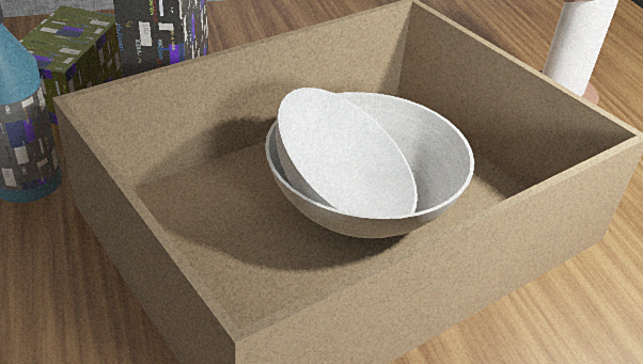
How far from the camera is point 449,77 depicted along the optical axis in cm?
76.5

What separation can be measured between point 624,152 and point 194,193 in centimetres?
38.4

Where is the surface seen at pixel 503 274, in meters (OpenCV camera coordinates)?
(0.149, 0.076, 0.583)

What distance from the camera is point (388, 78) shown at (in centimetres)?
82.2

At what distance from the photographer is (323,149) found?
27.41 inches

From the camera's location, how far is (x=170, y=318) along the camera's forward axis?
1.677ft

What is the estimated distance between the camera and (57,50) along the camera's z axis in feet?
2.44

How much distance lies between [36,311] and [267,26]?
53.4 centimetres

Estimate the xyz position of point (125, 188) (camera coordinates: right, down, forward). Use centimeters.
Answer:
(-14.1, 0.5, 50.5)

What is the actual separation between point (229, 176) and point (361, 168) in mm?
133

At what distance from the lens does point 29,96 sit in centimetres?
60.5

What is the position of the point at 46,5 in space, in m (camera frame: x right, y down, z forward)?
(-0.405, -0.260, 1.040)

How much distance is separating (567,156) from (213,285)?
0.35 metres

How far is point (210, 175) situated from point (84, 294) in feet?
0.60

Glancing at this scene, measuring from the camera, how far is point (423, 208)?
0.67 metres

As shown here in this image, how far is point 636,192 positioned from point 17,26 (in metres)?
0.77

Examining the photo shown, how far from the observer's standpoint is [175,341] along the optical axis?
0.52 m

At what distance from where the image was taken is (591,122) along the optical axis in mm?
635
